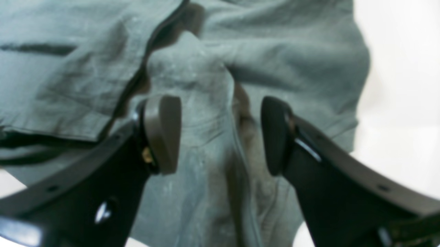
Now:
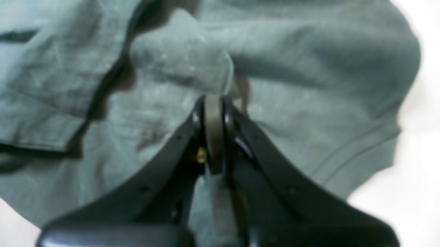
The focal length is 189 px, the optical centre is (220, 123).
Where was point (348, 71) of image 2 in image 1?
[314, 78]
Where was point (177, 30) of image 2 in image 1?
[185, 47]
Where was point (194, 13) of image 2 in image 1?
[197, 34]
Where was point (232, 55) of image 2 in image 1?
[226, 65]
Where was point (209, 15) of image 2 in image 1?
[209, 35]
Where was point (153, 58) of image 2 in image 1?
[165, 68]
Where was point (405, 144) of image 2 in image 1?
[364, 135]
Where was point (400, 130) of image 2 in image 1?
[357, 122]
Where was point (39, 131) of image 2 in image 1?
[75, 126]
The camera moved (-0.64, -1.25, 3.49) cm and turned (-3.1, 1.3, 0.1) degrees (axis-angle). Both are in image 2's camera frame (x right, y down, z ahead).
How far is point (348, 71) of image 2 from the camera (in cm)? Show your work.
Same point in image 1: (314, 78)
Lens distortion: small
Corrected for the turn = (314, 78) rotated by (3.1, -1.3, -0.1) degrees = (310, 67)
Parallax in x = 310 - 348 = -38 px
Pixels from centre = 310 - 220 = 90 px
Depth = (focal length * move right - pixels from centre * move ahead) / parallax = (189 * (-0.64) - 90 * 3.49) / (-38) = (-120.96 - 314.1) / (-38) = -435.06 / (-38) = 11.4 cm
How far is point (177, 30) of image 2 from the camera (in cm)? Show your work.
Same point in image 1: (185, 47)
Lens distortion: small
Corrected for the turn = (185, 47) rotated by (3.1, -1.3, -0.1) degrees = (180, 35)
Parallax in y = 35 - 30 = 5 px, too small to triangulate
Estimated depth ≈ 13.2 cm
